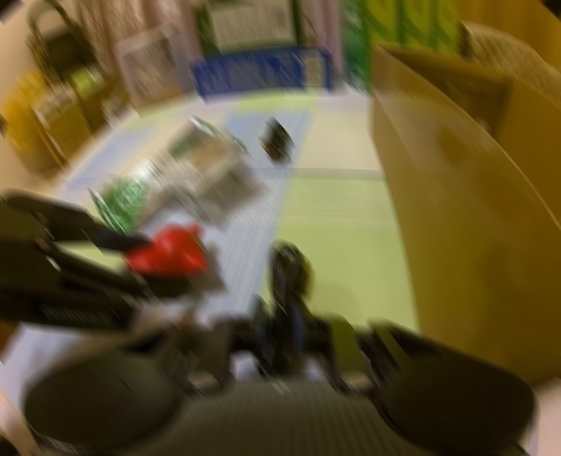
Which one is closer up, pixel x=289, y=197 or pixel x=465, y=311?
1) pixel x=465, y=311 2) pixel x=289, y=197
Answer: 1)
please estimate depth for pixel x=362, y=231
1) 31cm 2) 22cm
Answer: 2)
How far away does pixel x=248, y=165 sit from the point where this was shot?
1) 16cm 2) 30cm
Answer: 2)
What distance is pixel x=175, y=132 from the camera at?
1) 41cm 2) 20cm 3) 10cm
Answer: 1)
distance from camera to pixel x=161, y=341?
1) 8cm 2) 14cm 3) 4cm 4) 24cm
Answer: 1)
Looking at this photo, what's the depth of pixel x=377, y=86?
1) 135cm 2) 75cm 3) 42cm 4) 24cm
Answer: 4)
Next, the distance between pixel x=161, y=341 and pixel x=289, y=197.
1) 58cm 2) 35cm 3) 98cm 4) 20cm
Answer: 4)
